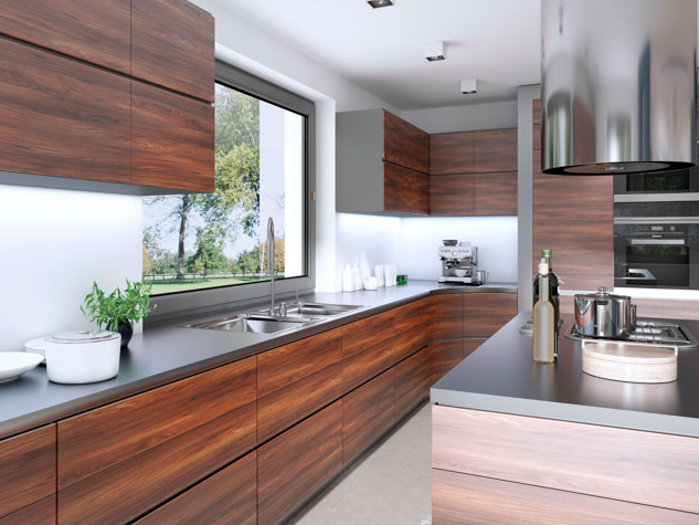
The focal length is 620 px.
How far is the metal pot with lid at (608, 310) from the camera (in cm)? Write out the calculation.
Edges: (574, 313), (635, 313)
Real size ~ 24.7 cm
Size in the image = 635 - 574 = 61 px
Distance = focal length * real size / size in the image = 620 * 24.7 / 61 = 251.0 cm
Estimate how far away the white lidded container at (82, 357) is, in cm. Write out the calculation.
Edges: (44, 355), (120, 355)
Real size ~ 21.6 cm
Size in the image = 120 - 44 = 76 px
Distance = focal length * real size / size in the image = 620 * 21.6 / 76 = 176.2 cm
